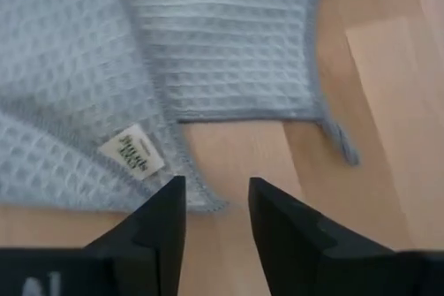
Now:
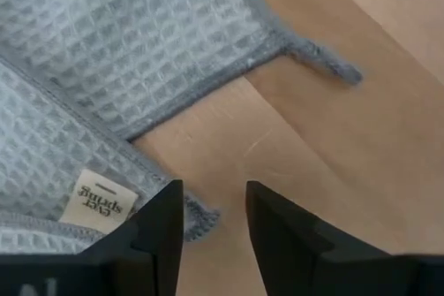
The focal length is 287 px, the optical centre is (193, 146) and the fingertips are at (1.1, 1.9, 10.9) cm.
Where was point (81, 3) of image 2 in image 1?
[202, 8]
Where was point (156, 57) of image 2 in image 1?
[230, 75]
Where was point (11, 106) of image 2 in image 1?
[110, 47]
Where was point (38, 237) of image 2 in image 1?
[70, 155]
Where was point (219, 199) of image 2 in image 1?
[227, 194]
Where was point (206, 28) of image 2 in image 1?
[276, 77]
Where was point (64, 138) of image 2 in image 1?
[136, 93]
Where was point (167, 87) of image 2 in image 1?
[227, 100]
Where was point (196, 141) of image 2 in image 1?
[226, 148]
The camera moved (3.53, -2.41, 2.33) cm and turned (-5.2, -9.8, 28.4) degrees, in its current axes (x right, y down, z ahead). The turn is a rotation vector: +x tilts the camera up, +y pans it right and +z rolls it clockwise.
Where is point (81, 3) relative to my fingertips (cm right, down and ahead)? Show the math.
Same point in image 1: (202, 8)
Lens distortion: small
Without the rotation = (202, 8) rotated by (5.2, 9.8, -28.4) degrees = (174, -24)
Parallax in x = 174 − 81 = 93 px
Pixels from centre = 174 − 193 = -19 px
Depth = (focal length × move right − pixels from centre × move ahead) / parallax = (287 × 3.53 − (-19) × 2.33) / 93 = (1013.11 − (-44.27)) / 93 = 1057.38 / 93 = 11.4 cm
Right of the camera = (x − centre x) × depth / focal length = (81 − 193) × 11.4 / 287 = -4.4 cm
Down from the camera = (y − centre y) × depth / focal length = (3 − 146) × 11.4 / 287 = -5.7 cm
Offset = (right, down, depth) − fingertips = (-4.4, -5.7, 11.4) − (1.1, 1.9, 10.9) = (-5.5, -7.6, 0.5) cm
Between the fingers? no
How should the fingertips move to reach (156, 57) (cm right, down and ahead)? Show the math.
Same point in image 1: (230, 75)
Lens distortion: small
Without the rotation = (230, 75) rotated by (5.2, 9.8, -28.4) degrees = (234, 23)
Parallax in x = 234 − 156 = 78 px
Pixels from centre = 234 − 193 = 41 px
Depth = (focal length × move right − pixels from centre × move ahead) / parallax = (287 × 3.53 − 41 × 2.33) / 78 = (1013.11 − 95.53) / 78 = 917.58 / 78 = 11.8 cm
Right of the camera = (x − centre x) × depth / focal length = (156 − 193) × 11.8 / 287 = -1.5 cm
Down from the camera = (y − centre y) × depth / focal length = (57 − 146) × 11.8 / 287 = -3.7 cm
Offset = (right, down, depth) − fingertips = (-1.5, -3.7, 11.8) − (1.1, 1.9, 10.9) = (-2.6, -5.6, 0.9) cm
Between the fingers? no
